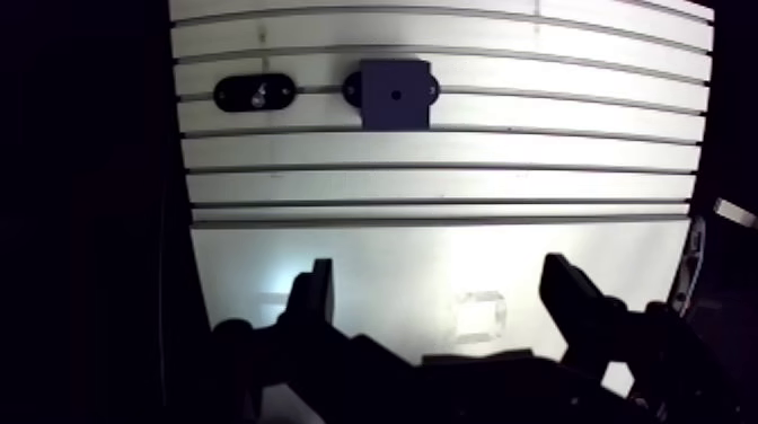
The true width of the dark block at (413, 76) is seventy-four millimetres.
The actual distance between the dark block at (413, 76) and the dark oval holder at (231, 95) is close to two hundred twenty-two millimetres.
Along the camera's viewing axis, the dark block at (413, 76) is four hundred forty-five millimetres out.
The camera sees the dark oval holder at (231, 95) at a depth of five hundred millimetres.
